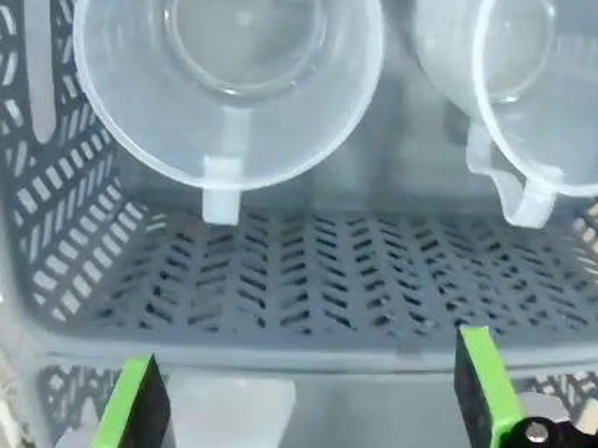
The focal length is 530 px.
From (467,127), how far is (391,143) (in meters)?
0.04

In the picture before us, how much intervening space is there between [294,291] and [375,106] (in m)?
0.11

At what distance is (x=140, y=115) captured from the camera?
0.591ft

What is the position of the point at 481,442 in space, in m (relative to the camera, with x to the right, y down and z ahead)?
(0.040, 0.048, 0.106)

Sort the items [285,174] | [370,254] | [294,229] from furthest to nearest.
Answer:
[294,229] > [370,254] > [285,174]

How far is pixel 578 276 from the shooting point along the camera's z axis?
0.807 feet

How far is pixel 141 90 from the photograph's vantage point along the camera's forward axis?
194mm

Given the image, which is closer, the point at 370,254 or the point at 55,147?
the point at 55,147

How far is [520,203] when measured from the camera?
19.9 cm

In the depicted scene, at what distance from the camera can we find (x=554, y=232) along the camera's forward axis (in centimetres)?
29.0

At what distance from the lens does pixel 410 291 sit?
0.751ft

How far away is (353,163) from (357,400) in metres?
0.17

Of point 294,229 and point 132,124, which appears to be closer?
point 132,124

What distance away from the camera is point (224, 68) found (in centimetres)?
26.0

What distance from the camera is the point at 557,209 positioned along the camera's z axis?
29.9 cm

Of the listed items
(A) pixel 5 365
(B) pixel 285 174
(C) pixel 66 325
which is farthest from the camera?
(A) pixel 5 365

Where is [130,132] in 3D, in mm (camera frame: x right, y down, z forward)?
(-55, -30, 168)

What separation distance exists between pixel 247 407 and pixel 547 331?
0.18 m

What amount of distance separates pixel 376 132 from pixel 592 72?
135mm

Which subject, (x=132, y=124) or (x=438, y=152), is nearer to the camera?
(x=132, y=124)

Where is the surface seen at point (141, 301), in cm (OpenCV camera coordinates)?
(-6.4, 3.2, 20.9)

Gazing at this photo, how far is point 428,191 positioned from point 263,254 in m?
0.10

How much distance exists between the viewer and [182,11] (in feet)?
0.81
